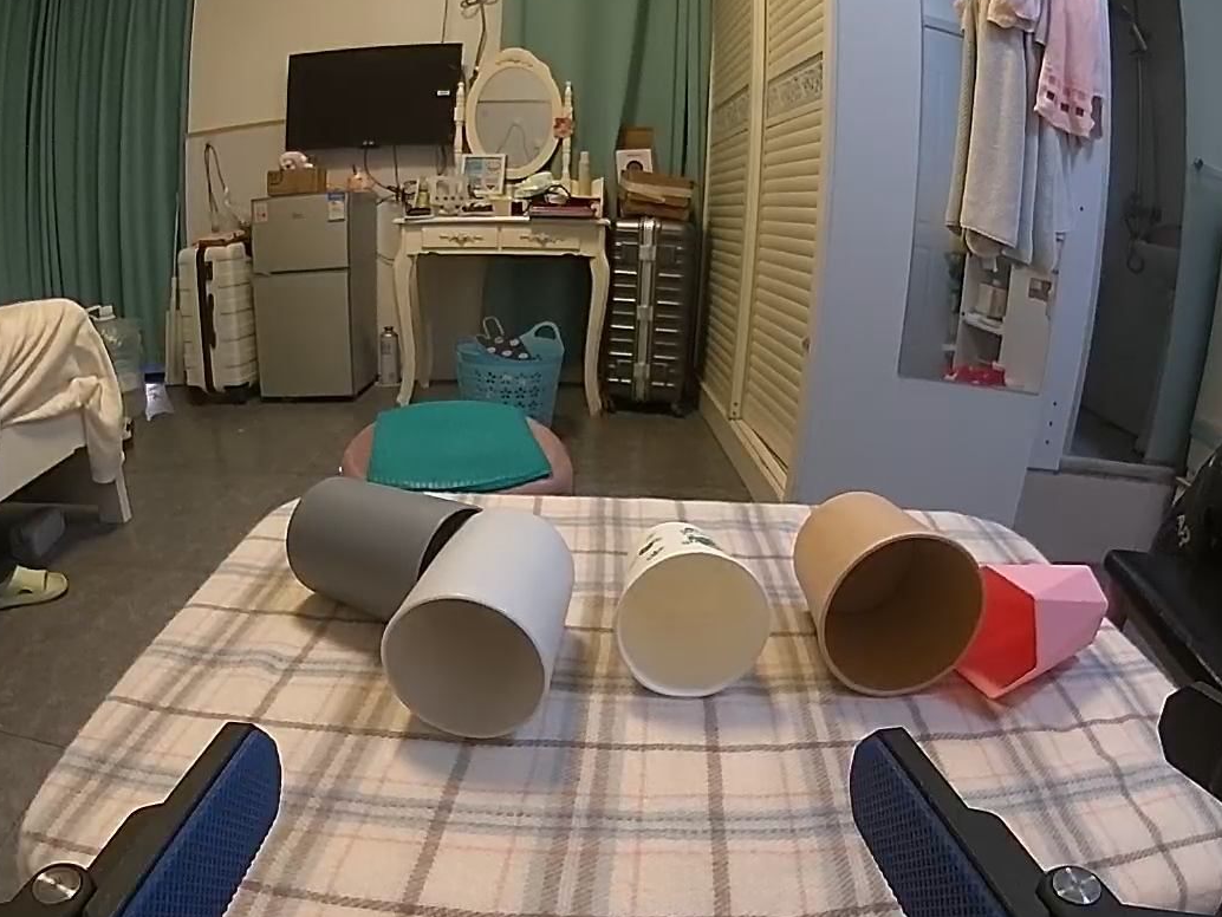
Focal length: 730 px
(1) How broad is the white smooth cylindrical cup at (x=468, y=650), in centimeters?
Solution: roughly 6.6 cm
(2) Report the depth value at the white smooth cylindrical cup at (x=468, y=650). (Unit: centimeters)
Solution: roughly 28.8 cm
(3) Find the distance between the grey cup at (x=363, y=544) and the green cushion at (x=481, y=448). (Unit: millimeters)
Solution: roughly 443 mm
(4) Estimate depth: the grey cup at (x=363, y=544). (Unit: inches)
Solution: roughly 14.1 in
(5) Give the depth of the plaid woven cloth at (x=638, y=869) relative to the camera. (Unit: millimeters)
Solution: roughly 238 mm
